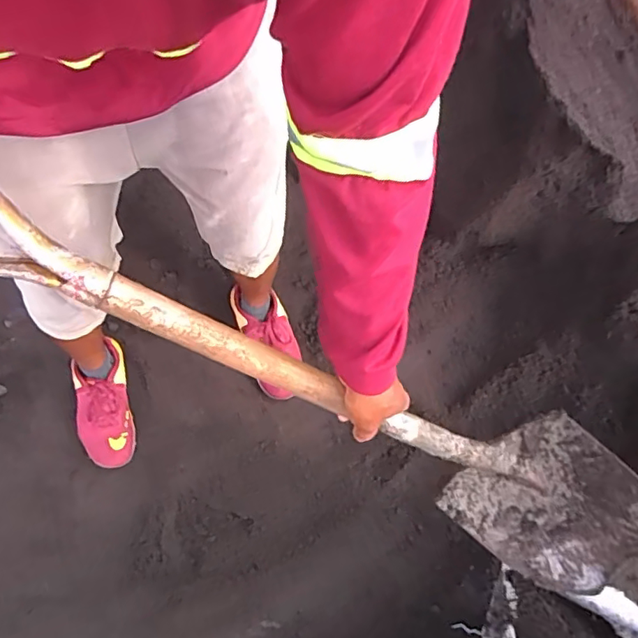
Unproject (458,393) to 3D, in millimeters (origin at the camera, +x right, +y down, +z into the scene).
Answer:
(305, 174, 1242)

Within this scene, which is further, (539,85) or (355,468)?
(355,468)

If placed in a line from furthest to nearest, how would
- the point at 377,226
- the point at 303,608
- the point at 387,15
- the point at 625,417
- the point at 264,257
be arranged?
the point at 625,417, the point at 303,608, the point at 264,257, the point at 377,226, the point at 387,15

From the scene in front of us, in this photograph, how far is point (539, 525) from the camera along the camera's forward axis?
81.0cm

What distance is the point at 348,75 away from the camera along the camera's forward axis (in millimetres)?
318

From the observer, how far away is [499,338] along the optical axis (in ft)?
4.079

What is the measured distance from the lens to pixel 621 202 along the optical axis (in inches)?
44.21

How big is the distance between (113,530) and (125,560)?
0.067 metres

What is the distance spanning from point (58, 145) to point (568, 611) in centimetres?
99.9

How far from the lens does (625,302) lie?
109.8 cm

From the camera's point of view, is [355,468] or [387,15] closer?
[387,15]

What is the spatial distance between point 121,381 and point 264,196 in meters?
0.641

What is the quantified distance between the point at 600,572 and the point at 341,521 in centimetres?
49.7

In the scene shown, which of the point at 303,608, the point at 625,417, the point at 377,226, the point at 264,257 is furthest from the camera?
the point at 625,417

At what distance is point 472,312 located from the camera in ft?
4.136

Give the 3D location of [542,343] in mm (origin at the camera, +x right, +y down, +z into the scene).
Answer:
(468, 60, 1212)

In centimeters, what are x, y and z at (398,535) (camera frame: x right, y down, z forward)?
(16.3, 46.4, 113.0)

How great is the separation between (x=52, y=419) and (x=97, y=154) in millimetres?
778

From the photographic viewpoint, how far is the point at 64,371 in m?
1.226

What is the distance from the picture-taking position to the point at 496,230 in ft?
3.855

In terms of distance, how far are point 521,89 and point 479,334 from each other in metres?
0.513

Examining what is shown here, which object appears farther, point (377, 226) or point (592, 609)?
point (592, 609)

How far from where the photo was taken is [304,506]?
1.135 meters
